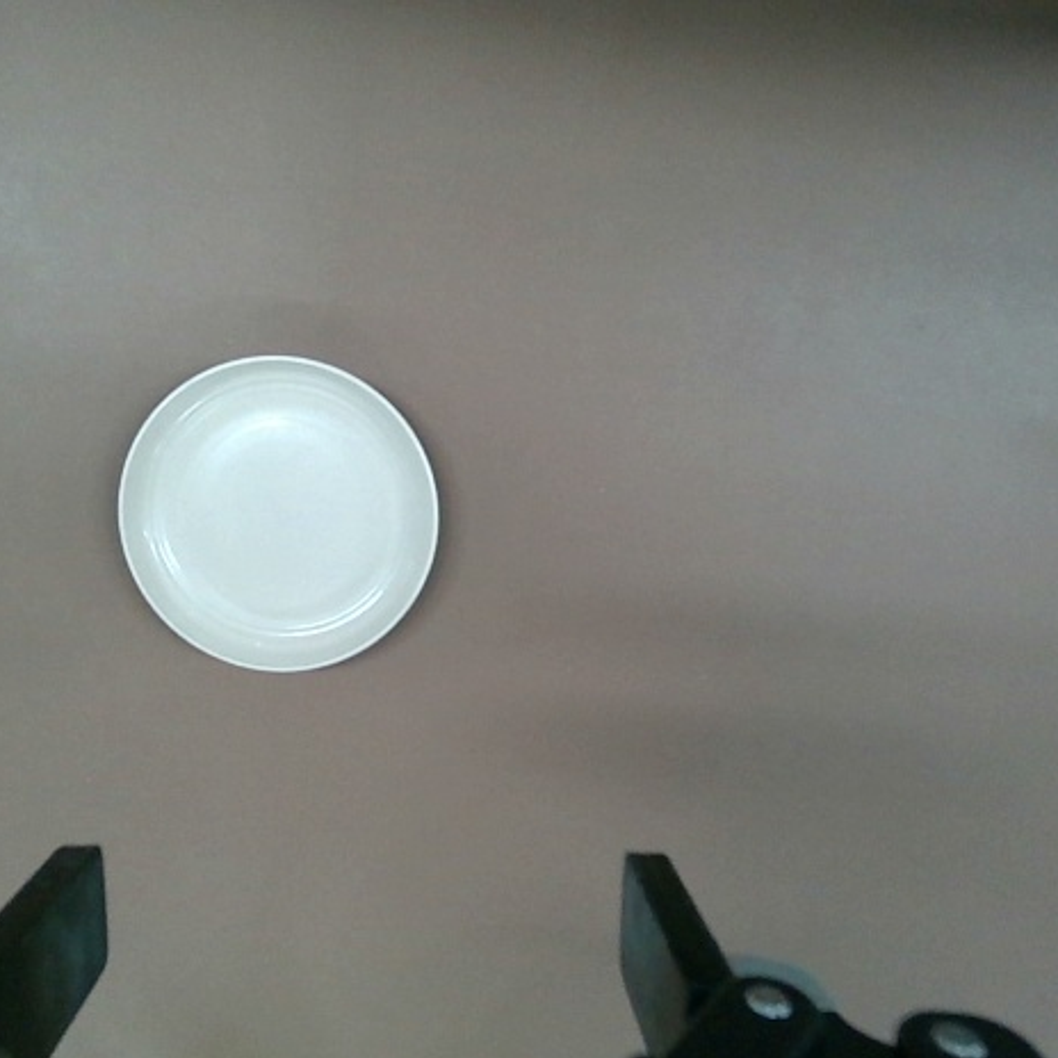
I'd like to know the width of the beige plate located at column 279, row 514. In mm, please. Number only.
201
